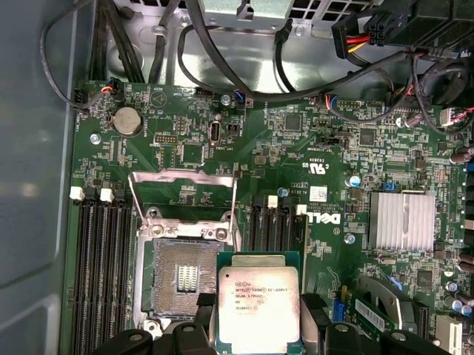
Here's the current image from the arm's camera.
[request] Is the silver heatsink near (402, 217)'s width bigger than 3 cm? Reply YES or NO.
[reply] YES
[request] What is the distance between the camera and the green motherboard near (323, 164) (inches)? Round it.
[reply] ~9 in
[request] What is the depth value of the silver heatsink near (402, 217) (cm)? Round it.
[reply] ~21 cm
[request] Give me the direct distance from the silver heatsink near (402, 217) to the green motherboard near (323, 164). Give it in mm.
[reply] ~68 mm
